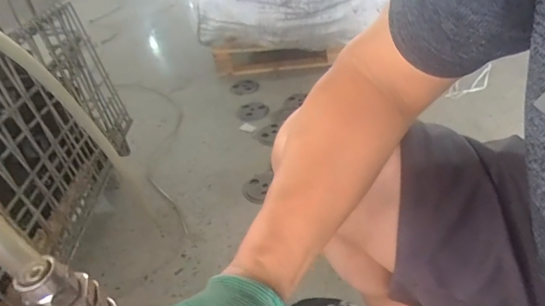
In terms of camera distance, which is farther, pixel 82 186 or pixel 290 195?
pixel 82 186

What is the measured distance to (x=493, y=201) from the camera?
1.232 feet

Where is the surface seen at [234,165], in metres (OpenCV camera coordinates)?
(-0.120, 0.039, 1.196)

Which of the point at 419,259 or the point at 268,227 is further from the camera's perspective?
the point at 419,259

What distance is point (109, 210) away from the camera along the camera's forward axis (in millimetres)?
1038

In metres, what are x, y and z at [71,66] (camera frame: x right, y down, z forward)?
(-0.476, -0.205, 0.886)

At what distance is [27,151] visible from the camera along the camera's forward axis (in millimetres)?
702

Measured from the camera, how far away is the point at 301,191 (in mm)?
291

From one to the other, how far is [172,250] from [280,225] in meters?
0.72

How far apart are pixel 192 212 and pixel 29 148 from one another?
443mm

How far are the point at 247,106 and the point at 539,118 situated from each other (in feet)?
4.16

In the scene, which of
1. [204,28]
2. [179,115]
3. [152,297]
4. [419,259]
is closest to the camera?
[419,259]

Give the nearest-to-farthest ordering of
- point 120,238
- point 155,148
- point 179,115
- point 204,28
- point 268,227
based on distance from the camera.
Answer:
point 268,227, point 120,238, point 155,148, point 179,115, point 204,28

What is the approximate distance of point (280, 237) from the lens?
0.27 meters

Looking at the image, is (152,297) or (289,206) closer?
(289,206)

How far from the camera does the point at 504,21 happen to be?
0.25 metres

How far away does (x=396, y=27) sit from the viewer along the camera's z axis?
0.30m

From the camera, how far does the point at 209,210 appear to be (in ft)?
3.38

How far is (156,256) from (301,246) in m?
0.73

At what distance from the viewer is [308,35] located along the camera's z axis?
1382 mm

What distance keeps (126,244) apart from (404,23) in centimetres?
87.4

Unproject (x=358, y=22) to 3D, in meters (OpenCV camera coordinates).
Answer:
(0.318, -0.483, 1.385)

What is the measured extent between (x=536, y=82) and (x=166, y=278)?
0.83m
